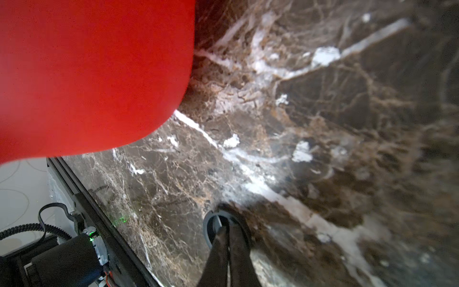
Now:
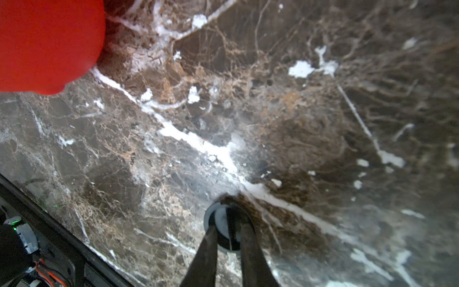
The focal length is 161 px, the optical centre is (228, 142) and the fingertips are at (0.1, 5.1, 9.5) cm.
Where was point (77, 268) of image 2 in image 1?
out of view
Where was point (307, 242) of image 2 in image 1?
out of view
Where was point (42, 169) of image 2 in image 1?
[113, 189]
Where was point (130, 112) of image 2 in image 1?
[209, 156]
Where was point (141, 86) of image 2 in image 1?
[225, 130]
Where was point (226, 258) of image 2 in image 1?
out of view
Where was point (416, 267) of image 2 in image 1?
out of view
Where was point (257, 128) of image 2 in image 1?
[423, 220]
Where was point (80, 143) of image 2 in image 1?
[150, 175]
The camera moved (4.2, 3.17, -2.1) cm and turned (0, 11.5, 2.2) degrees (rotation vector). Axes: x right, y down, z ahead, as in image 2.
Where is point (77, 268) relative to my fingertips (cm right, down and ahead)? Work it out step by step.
Match in image 1: out of view, so can't triangulate
Depth: about 18.8 cm
Right of the camera: about -17.8 cm
Down from the camera: about 13.8 cm
From the fingertips = (right, down, depth) - fingertips = (-17.8, 13.8, 18.8) - (0.1, 5.1, 9.5) = (-17.9, 8.7, 9.3) cm
Between the fingers? no
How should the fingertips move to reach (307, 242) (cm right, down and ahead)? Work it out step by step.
Match in image 1: out of view, so can't triangulate
Depth: about 9.3 cm
Right of the camera: about 4.6 cm
Down from the camera: about 5.4 cm
From the fingertips = (right, down, depth) - fingertips = (4.6, 5.4, 9.3) - (0.1, 5.1, 9.5) = (4.5, 0.3, -0.2) cm
Between the fingers? maybe
